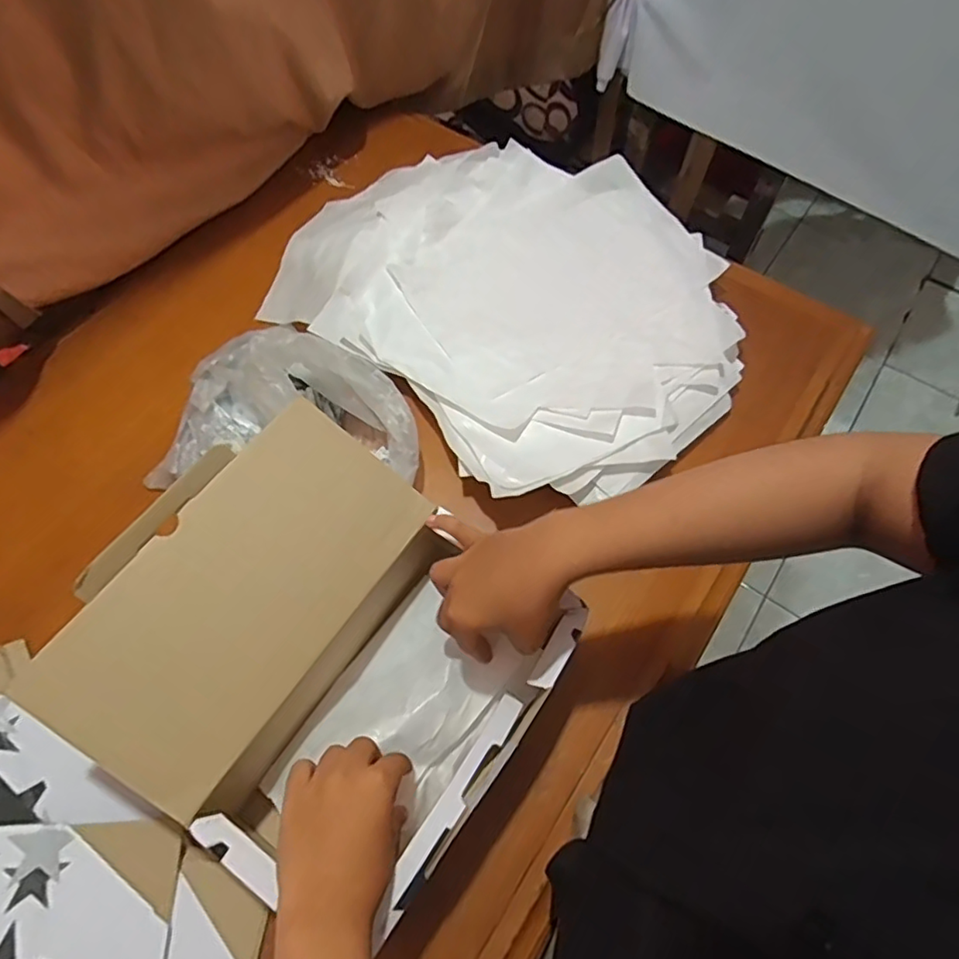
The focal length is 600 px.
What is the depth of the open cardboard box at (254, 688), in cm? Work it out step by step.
Endpoints: (0, 658), (570, 658)
True span ≈ 43.2 cm
Span in the image = 570 − 0 = 570 px
Distance = focal length × true span / span in the image = 600 × 43.2 / 570 = 45.5 cm
